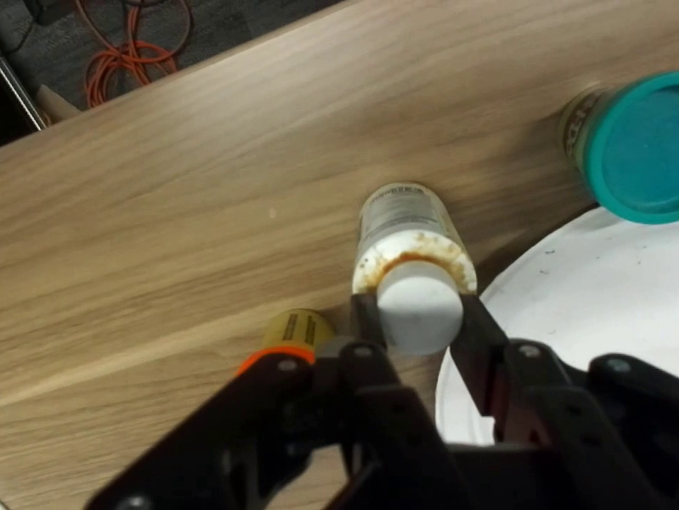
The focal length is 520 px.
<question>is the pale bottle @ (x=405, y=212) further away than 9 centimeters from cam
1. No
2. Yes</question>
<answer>2</answer>
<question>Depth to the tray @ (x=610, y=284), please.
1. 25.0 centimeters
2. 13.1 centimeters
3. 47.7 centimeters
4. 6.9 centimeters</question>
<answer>1</answer>
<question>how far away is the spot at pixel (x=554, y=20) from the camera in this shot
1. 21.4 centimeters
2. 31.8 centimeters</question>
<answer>1</answer>
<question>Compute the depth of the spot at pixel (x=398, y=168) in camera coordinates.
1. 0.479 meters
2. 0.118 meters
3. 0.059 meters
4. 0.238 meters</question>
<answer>4</answer>
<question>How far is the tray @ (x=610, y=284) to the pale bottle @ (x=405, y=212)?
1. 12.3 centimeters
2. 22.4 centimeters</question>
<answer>1</answer>
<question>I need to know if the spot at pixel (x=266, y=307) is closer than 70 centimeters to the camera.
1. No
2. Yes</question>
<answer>2</answer>
